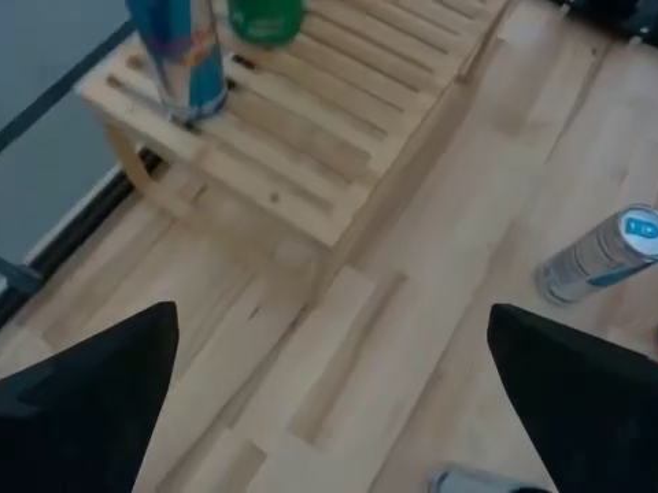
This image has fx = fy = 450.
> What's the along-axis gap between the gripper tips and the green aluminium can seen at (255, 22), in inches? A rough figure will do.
12 inches
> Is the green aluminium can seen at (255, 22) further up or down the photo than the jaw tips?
up
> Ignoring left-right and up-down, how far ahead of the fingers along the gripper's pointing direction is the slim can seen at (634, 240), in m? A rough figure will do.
0.25 meters
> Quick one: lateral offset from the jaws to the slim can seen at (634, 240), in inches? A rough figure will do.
10 inches to the right
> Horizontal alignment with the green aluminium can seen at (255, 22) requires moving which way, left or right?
left
